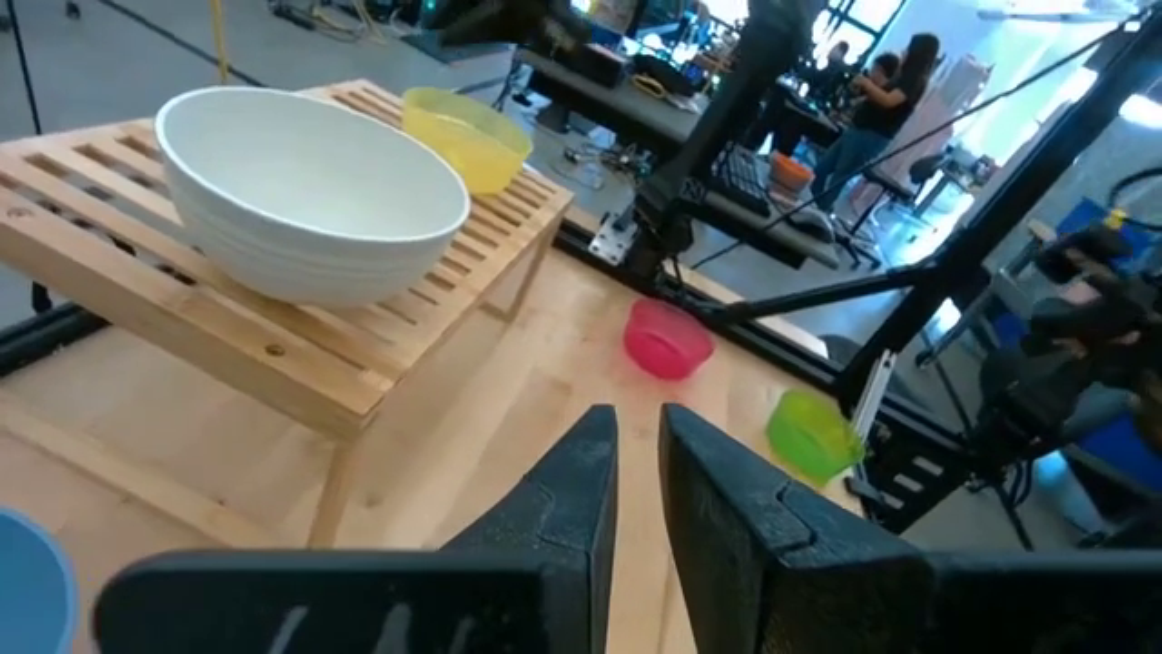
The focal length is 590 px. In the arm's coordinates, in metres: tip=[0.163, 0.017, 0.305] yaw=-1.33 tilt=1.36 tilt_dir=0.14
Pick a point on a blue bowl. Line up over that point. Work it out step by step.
Blue bowl: pixel (39, 587)
Going straight down, the gripper lands: below the image
Error right in the image ≈ -0.168 m
Error up in the image ≈ 0.078 m
Image right, in the arm's axes = (cos(yaw), sin(yaw)) = (cos(-1.33), sin(-1.33)) = (0.238, -0.971)
Image up, in the arm's axes = (-sin(yaw), cos(yaw)) = (0.971, 0.238)
Move = error right × image right + error up × image up = -0.168 × (0.238, -0.971) + 0.078 × (0.971, 0.238) = (0.036, 0.182) m
Target = tip + move = (0.163, 0.017) + (0.036, 0.182) = (0.199, 0.199) m
Length of the move = √(0.036² + 0.182²) = 0.186 m
Lined up already (within 0.02 m)? 0.186 ≥ 0.02, so no
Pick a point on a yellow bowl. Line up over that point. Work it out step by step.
Yellow bowl: pixel (491, 157)
Going straight down, the gripper lands: below the image
Error right in the image ≈ -0.052 m
Error up in the image ≈ 0.421 m
Image right, in the arm's axes = (cos(yaw), sin(yaw)) = (cos(-1.33), sin(-1.33)) = (0.238, -0.971)
Image up, in the arm's axes = (-sin(yaw), cos(yaw)) = (0.971, 0.238)
Move = error right × image right + error up × image up = -0.052 × (0.238, -0.971) + 0.421 × (0.971, 0.238) = (0.396, 0.151) m
Target = tip + move = (0.163, 0.017) + (0.396, 0.151) = (0.559, 0.168) m
Length of the move = √(0.396² + 0.151²) = 0.424 m
Lined up already (within 0.02 m)? 0.424 ≥ 0.02, so no
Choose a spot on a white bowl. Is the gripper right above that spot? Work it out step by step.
White bowl: pixel (320, 202)
Going straight down, the gripper lands: below the image
Error right in the image ≈ -0.134 m
Error up in the image ≈ 0.260 m
Image right, in the arm's axes = (cos(yaw), sin(yaw)) = (cos(-1.33), sin(-1.33)) = (0.238, -0.971)
Image up, in the arm's axes = (-sin(yaw), cos(yaw)) = (0.971, 0.238)
Move = error right × image right + error up × image up = -0.134 × (0.238, -0.971) + 0.260 × (0.971, 0.238) = (0.221, 0.192) m
Target = tip + move = (0.163, 0.017) + (0.221, 0.192) = (0.384, 0.209) m
Length of the move = √(0.221² + 0.192²) = 0.293 m
Lined up (within 0.02 m)? 0.293 ≥ 0.02, so no
